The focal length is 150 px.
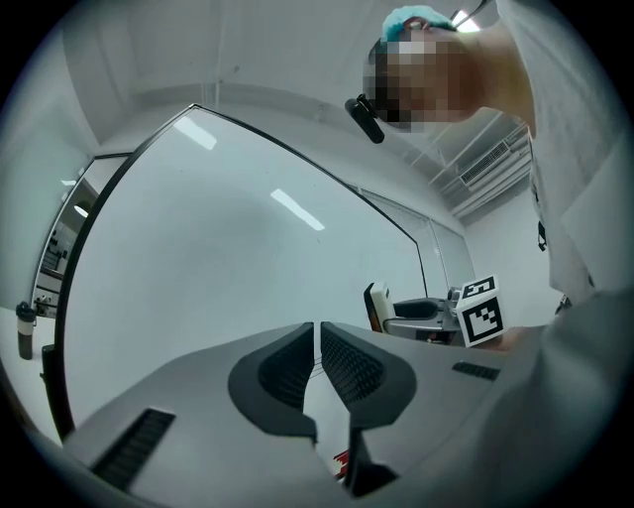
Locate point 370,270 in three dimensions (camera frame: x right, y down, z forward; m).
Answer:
(0.160, 0.052, 0.429)

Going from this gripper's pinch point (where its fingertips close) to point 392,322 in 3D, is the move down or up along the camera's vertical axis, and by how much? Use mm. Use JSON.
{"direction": "down", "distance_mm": 62}

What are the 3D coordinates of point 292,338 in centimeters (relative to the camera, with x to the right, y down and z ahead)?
(-1.5, 5.2, 8.2)

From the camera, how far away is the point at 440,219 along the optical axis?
5.658ft

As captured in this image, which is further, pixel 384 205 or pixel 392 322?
pixel 384 205

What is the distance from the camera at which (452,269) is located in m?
1.440

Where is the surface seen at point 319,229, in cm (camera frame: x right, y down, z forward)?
(0.5, -5.4, 34.8)

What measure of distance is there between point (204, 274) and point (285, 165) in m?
0.314

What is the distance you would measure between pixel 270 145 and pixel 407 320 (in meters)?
0.495

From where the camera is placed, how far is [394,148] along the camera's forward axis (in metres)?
1.750

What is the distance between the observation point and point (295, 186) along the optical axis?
13.59 inches

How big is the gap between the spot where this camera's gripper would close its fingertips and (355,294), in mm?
265

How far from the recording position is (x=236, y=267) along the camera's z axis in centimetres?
21.3

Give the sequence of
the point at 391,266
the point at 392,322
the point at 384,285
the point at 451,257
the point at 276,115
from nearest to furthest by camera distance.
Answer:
the point at 392,322
the point at 384,285
the point at 391,266
the point at 276,115
the point at 451,257

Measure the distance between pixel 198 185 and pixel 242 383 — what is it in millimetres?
291

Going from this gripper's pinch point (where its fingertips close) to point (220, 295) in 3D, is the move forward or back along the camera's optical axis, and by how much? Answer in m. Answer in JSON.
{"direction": "forward", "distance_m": 0.078}

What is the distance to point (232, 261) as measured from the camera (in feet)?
0.696

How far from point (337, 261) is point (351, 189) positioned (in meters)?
0.309

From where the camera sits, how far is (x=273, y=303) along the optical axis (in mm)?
233

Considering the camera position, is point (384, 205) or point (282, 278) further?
point (384, 205)

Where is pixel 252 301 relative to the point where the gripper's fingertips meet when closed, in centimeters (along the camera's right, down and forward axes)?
(-10.8, 2.1, 10.3)

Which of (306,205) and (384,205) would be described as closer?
(306,205)

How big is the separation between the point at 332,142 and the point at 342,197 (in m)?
1.446

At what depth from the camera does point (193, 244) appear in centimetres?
18.2

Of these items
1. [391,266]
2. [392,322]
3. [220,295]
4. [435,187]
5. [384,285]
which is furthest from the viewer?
[435,187]

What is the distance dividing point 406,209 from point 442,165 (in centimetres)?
130.0

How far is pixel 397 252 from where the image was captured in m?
0.601
